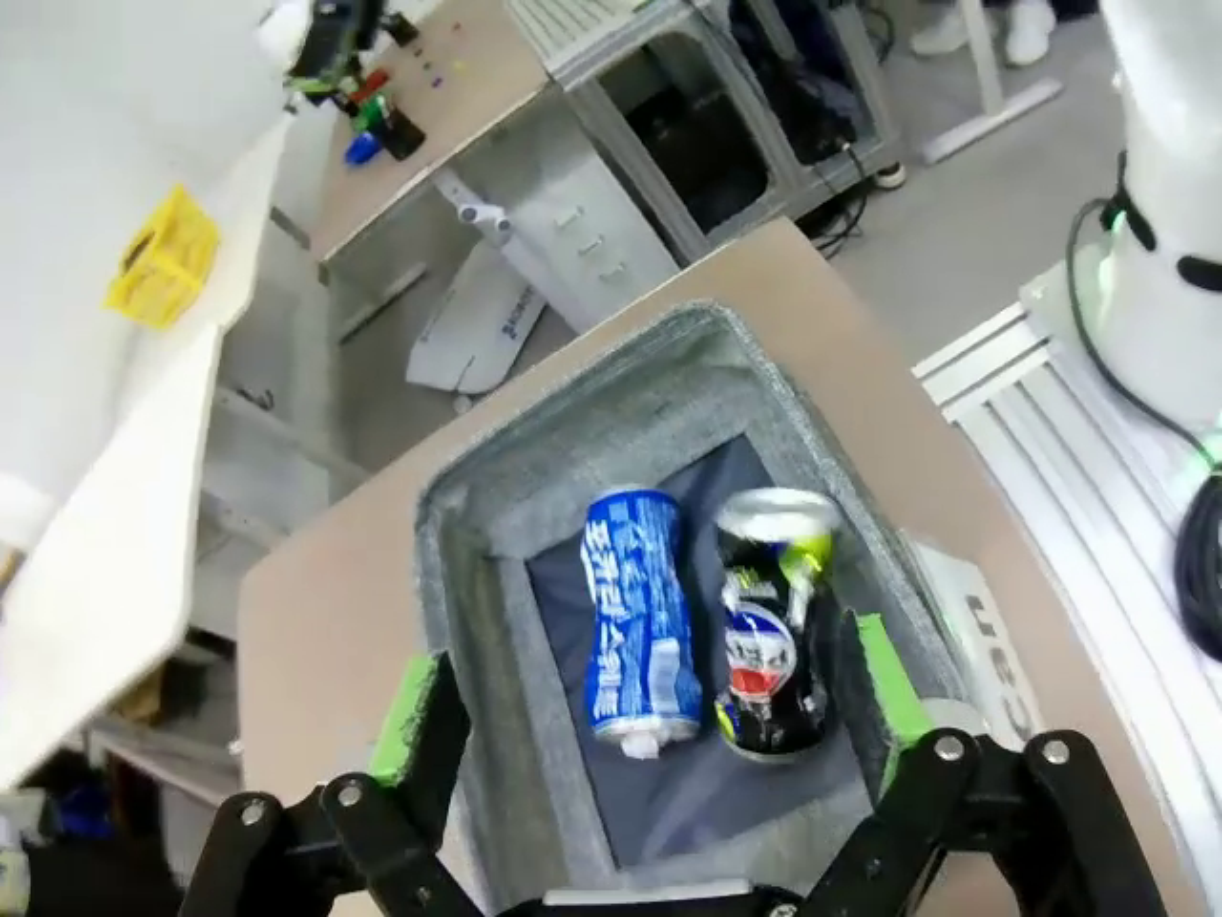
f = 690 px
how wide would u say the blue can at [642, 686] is 5 centimetres
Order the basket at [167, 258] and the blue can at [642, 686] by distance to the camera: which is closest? The blue can
